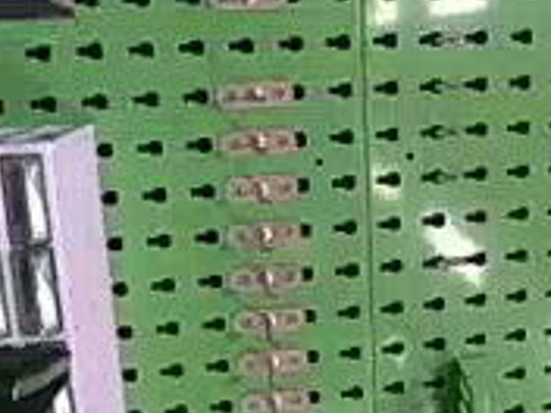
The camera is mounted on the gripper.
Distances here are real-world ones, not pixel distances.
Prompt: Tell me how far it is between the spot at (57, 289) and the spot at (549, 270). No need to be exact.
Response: 21 inches

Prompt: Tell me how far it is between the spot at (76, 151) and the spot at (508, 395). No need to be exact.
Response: 22 inches

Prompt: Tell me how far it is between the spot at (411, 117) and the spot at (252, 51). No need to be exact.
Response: 7 inches

